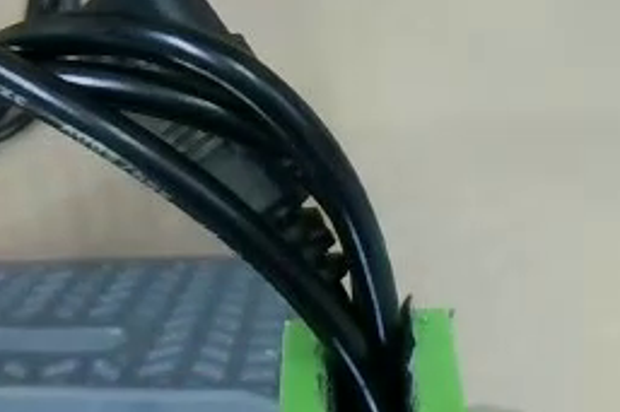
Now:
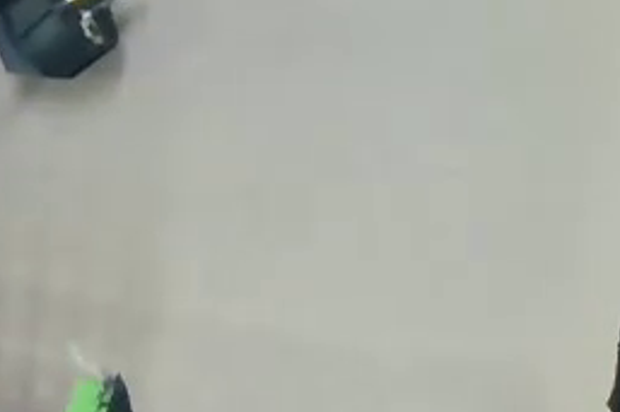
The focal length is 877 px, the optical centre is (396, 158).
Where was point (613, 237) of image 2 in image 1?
out of view
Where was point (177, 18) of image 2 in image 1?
out of view
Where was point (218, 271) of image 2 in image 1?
[374, 78]
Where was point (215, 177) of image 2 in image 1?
out of view
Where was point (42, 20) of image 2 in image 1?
out of view
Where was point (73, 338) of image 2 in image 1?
hidden
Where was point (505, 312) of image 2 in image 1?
out of view
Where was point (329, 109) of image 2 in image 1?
out of view
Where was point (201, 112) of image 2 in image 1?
out of view
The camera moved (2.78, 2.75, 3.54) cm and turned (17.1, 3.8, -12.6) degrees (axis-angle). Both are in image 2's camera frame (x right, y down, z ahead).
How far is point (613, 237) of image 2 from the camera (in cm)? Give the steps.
Same point in image 1: out of view, so can't triangulate
Estimated depth ≈ 31.5 cm
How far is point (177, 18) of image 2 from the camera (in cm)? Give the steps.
Same point in image 1: out of view, so can't triangulate
Estimated depth ≈ 30.9 cm
